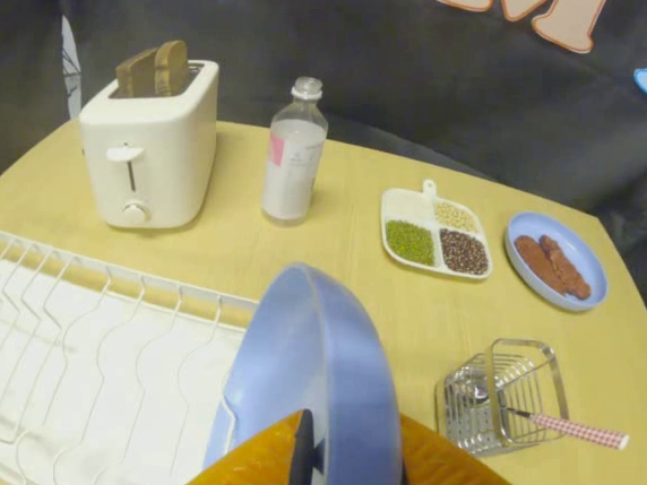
How far apart, point to point, are the pale wooden worktop at (x=637, y=349) and the bench at (x=343, y=242) (centimetres)? around 53.6 cm
Could you check which is nearer to the camera, the bottle at (x=294, y=152) or the basket at (x=507, y=393)? the basket
Is the dish rack at (x=49, y=382) more than 40 cm from where the picture was taken? True or false? false
Which of these is closer to the viewer: the pale wooden worktop at (x=637, y=349) or the white toaster at (x=148, y=154)? the white toaster
Can you see whether the spoon at (x=569, y=429) or the bench at (x=343, y=242) is farther from the camera? the bench
Estimate the distance from the camera to pixel (x=404, y=256). I need it in centimetres. around 43.8 cm
Is the gap between the camera and pixel (x=417, y=448) smaller than 19 cm? True or false? true
What's the spatial distance between the bottle at (x=294, y=152) and the white toaster at (x=148, y=154) (centimetres)? around 15.1 cm
